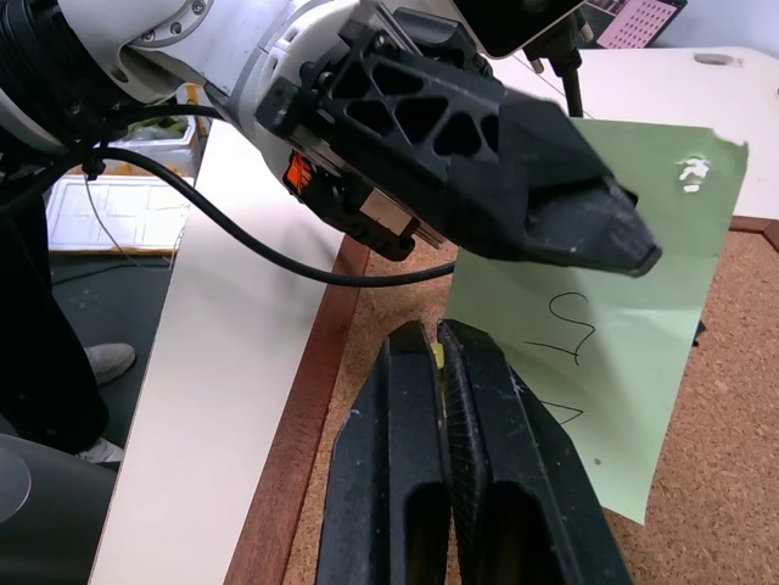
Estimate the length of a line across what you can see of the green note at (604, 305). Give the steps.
Physical size: about 5.5 cm
Edge pixels: (461, 263), (693, 331)
Apparent size = sqrt((693 - 461)^2 + (331 - 263)^2) = 242 px
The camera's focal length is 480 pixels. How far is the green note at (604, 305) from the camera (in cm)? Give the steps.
Depth = focal length * physical size / apparent size = 480 * 5.5 / 242 = 10.9 cm
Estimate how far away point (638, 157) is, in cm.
9.4
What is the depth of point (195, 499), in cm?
17.2
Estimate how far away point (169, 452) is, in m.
0.186
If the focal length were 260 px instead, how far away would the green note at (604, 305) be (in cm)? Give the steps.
Depth = focal length * physical size / apparent size = 260 * 5.5 / 242 = 5.9 cm
